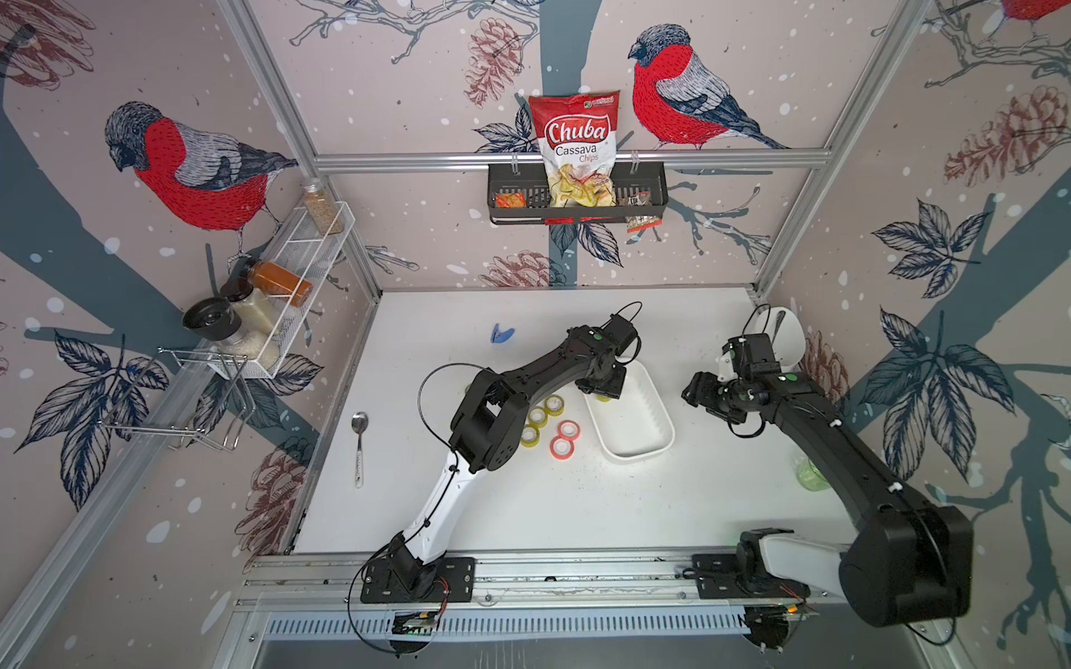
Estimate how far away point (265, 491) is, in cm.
80.7
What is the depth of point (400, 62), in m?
0.815
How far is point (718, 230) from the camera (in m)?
1.152
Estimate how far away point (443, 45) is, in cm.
79.9
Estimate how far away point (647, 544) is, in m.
0.783
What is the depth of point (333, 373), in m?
1.085
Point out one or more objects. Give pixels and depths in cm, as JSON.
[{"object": "Chuba cassava chips bag", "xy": [575, 134], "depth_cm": 81.9}, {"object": "aluminium base rail", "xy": [266, 578], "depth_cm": 76.6}, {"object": "orange sauce bottle", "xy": [284, 285], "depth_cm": 72.6}, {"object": "blue tape cutter", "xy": [498, 337], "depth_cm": 109.5}, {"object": "green plastic cup", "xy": [808, 478], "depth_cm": 82.8}, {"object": "white storage box", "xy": [637, 423], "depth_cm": 94.1}]
